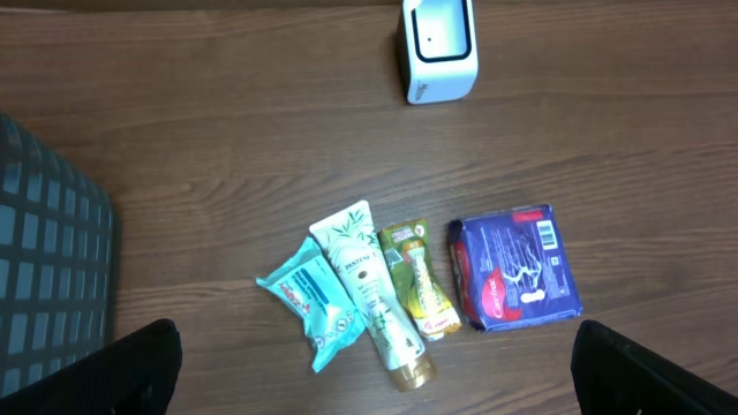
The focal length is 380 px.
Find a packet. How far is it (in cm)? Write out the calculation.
Position in the image: (303, 283)
Opposite edges: (286, 262), (341, 347)
Apparent span = √((341 - 286)² + (347 - 262)²) = 101 px
Actual span ≈ 11.3 cm
Distance = focal length · actual span / apparent span = 380 · 11.3 / 101 = 42.5 cm
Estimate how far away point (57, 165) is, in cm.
31.6
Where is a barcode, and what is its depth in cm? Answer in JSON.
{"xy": [549, 242], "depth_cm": 42.7}
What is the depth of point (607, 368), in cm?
7.4
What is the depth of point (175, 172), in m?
0.463
